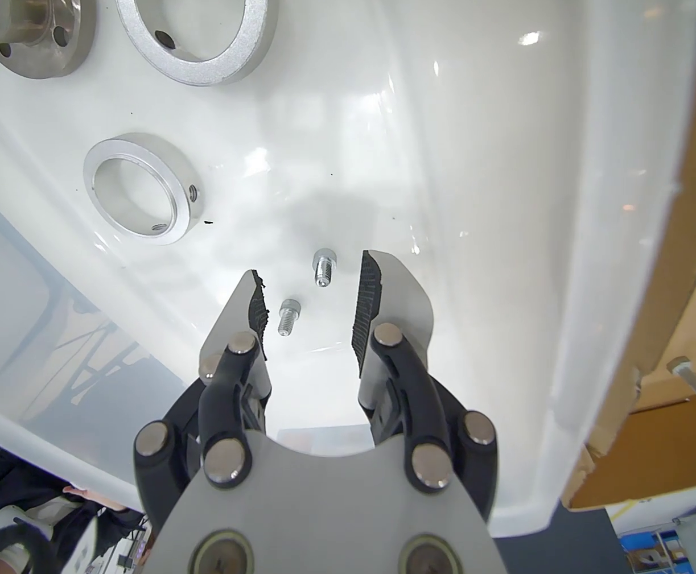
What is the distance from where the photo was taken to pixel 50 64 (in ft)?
0.265

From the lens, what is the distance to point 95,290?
0.170 m

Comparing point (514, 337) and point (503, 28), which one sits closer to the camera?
point (503, 28)

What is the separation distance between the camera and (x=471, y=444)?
2.69 inches

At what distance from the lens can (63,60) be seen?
0.082 metres

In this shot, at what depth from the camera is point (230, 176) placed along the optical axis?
0.116m

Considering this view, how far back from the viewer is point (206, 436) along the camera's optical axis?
0.201 feet

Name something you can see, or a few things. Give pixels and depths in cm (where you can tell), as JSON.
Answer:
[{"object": "glossy white tray", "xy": [493, 157], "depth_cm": 10.9}, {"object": "silver metal ring", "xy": [143, 188]}]

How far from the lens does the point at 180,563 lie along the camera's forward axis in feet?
0.141

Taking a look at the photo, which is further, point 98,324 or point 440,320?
point 98,324

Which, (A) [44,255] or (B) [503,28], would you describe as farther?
(A) [44,255]

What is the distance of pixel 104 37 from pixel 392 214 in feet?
0.428

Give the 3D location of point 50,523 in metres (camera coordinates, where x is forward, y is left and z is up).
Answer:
(0.638, 0.829, -0.670)

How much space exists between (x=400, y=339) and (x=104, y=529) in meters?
1.217

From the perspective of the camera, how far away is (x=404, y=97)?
96mm

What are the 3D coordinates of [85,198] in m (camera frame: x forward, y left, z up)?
(0.126, 0.137, 0.046)

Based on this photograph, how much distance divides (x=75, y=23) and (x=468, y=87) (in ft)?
0.463

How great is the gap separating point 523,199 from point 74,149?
0.676ft
